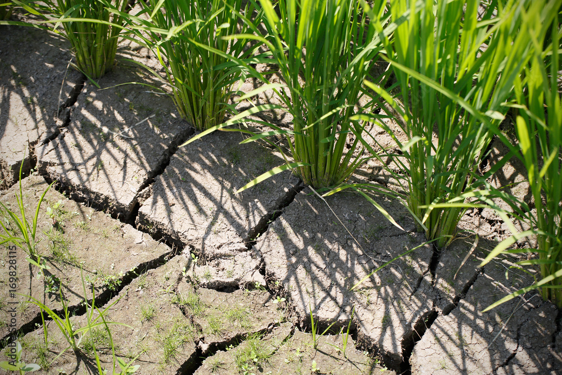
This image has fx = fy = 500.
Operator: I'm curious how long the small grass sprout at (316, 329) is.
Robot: 2.2 inches
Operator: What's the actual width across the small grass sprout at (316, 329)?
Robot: 1.3 inches
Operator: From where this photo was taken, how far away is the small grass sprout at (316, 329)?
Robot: 26.7 inches
